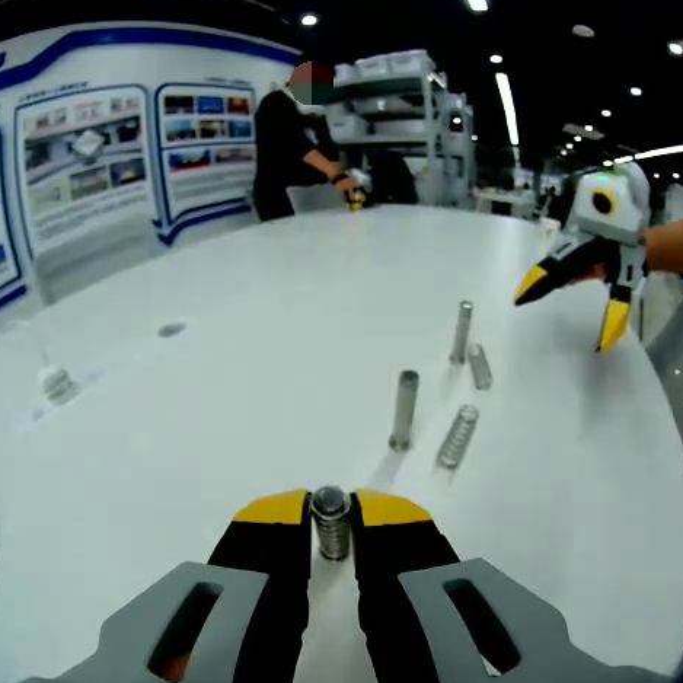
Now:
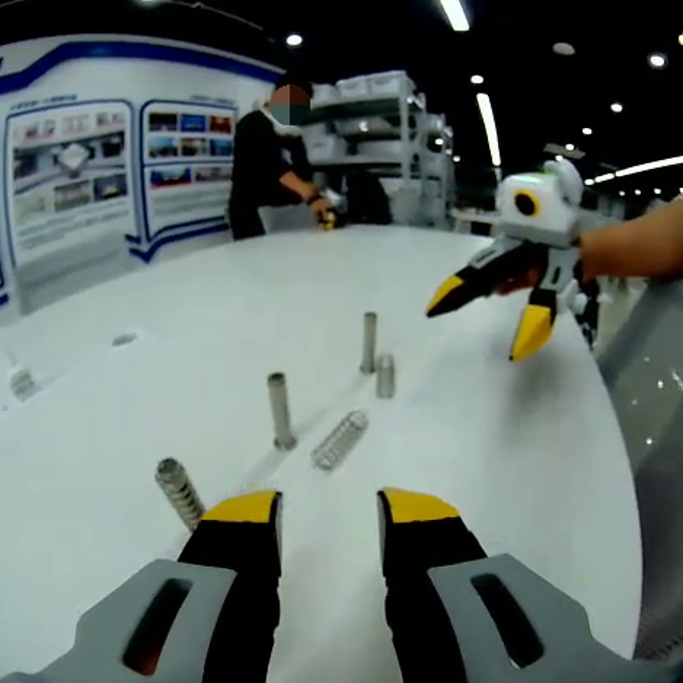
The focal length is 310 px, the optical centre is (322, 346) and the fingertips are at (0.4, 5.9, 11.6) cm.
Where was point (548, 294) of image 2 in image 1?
[624, 291]
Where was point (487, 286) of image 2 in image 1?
[564, 277]
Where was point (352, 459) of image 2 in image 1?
[471, 456]
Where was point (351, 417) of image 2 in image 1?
[463, 412]
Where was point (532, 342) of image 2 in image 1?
[614, 335]
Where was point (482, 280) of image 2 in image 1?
[561, 272]
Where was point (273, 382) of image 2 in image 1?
[404, 382]
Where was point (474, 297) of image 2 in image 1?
[553, 288]
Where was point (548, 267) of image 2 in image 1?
[621, 263]
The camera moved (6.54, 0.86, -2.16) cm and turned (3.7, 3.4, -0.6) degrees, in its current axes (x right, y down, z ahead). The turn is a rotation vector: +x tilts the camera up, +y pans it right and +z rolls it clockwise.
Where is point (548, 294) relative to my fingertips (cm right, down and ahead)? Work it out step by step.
In image 1: (624, 291)
Lens distortion: too large to triangulate
Depth ≈ 20.6 cm
Right of the camera ≈ 18.8 cm
Down from the camera ≈ -4.3 cm
Offset = (right, down, depth) - fingertips = (18.8, -4.3, 20.6) - (0.4, 5.9, 11.6) = (18.4, -10.2, 9.0) cm
Would closing now pinch that exact spot? no
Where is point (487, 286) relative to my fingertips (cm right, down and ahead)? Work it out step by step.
In image 1: (564, 277)
Lens distortion: too large to triangulate
Depth ≈ 26.5 cm
Right of the camera ≈ 15.9 cm
Down from the camera ≈ -5.8 cm
Offset = (right, down, depth) - fingertips = (15.9, -5.8, 26.5) - (0.4, 5.9, 11.6) = (15.5, -11.7, 14.9) cm
Would closing now pinch that exact spot? no
